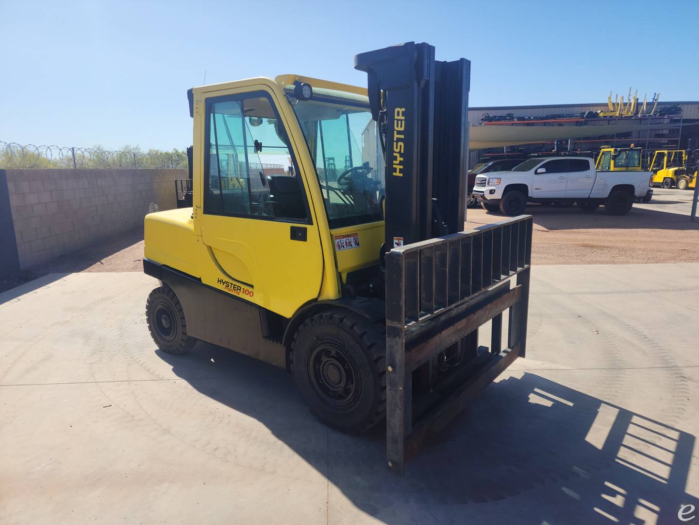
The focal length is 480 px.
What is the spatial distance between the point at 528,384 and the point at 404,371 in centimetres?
206

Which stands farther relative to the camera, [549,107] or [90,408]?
[549,107]

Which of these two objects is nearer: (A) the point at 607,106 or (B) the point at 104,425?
(B) the point at 104,425

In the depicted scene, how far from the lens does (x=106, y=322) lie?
20.1 feet

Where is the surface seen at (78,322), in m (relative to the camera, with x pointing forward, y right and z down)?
(6.09, -3.44, 0.76)

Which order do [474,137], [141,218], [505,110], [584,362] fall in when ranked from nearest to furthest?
1. [584,362]
2. [141,218]
3. [474,137]
4. [505,110]

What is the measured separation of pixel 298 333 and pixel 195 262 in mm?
1403

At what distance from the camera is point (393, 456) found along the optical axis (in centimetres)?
294

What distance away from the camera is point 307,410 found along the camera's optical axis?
12.6ft

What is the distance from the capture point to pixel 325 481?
9.80 ft

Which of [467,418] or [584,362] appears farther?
[584,362]

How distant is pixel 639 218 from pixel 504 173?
4.90 metres

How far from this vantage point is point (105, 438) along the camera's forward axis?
351 centimetres

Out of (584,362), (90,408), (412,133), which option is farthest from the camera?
(584,362)

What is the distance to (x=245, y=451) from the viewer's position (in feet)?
10.9

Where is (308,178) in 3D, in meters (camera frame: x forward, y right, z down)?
(3.25, -0.27, -0.57)

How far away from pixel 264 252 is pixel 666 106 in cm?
3979

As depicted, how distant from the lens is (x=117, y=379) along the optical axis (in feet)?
14.7

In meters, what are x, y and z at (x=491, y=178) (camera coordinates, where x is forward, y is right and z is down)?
(17.33, 5.15, -3.04)

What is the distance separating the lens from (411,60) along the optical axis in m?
3.08

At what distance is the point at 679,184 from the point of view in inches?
1221

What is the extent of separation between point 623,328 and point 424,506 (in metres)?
4.12

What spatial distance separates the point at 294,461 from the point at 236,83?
2701mm
